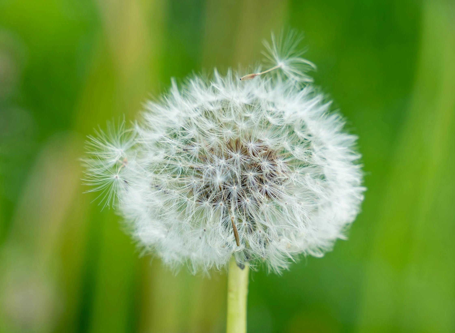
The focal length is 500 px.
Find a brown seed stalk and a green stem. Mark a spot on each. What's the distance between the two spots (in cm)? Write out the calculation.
Brown seed stalk: pixel (235, 232), depth ≈ 7.8 cm
Green stem: pixel (237, 297), depth ≈ 7.8 cm
Difference across the image ≈ 1.0 cm
Depth difference = 7.8 − 7.8 = 0.0 cm
Total distance = √(difference across the image² + depth difference²) = √(1.0² + 0.0²) = 1.0 cm
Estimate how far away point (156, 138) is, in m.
0.09
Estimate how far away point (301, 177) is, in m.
0.08
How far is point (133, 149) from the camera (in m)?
0.09
